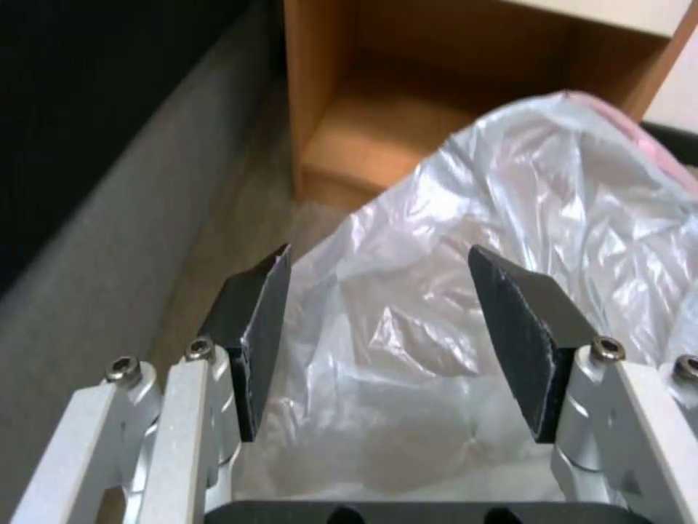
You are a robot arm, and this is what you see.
Kindly provide the distance between the spot at pixel (382,47) and the spot at pixel (169,338).
1: 88.1 centimeters
2: 20.8 centimeters
3: 33.6 centimeters
4: 54.4 centimeters
4
Which sits further from the lens, the spot at pixel (513,70) or the spot at pixel (28,442)?
1: the spot at pixel (513,70)
2: the spot at pixel (28,442)
1
Along the viewing direction, how far away is the spot at pixel (382,47)?
1: 39.1 centimeters
2: 68.9 centimeters
3: 121.2 centimeters
4: 22.2 centimeters
2
Tell me the distance from the camera to the spot at pixel (169,338).
1: 45.2 centimeters
2: 13.4 centimeters
3: 24.6 centimeters
1
